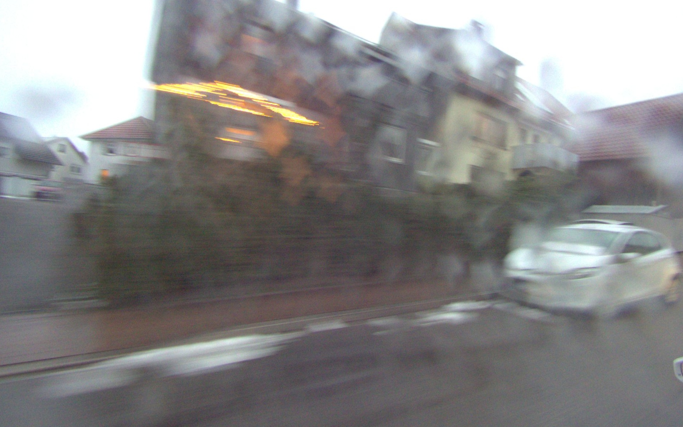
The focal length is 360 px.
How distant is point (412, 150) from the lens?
12.9 metres

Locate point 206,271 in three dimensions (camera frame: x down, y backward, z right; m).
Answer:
(0.85, -5.49, -2.07)

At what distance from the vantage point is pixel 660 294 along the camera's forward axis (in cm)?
679

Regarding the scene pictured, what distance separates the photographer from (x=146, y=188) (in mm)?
5442

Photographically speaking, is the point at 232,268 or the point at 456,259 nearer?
the point at 232,268

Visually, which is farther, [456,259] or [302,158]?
[456,259]

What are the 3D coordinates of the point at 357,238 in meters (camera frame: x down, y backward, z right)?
(0.47, -7.07, 0.31)

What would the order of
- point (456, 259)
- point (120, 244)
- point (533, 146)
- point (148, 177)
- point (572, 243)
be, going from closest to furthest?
point (120, 244), point (148, 177), point (572, 243), point (456, 259), point (533, 146)

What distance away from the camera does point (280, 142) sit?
6.74 m

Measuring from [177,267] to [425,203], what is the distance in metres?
5.32

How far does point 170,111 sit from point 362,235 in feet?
13.0

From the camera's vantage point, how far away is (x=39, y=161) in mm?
35972

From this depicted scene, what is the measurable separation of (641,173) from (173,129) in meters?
21.2

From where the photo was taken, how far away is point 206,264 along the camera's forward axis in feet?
18.2

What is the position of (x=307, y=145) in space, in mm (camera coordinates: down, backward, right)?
(-1265, -7030, -654)

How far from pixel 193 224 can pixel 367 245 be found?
3290mm

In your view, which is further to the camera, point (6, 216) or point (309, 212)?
point (6, 216)

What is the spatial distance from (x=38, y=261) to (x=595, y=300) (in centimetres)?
976

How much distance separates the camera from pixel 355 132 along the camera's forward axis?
37.3 ft

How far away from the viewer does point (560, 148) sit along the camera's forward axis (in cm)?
1884

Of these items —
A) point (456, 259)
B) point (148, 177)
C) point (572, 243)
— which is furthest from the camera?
point (456, 259)

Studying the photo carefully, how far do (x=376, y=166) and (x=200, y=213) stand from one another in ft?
23.6

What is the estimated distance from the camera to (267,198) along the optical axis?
6249 mm
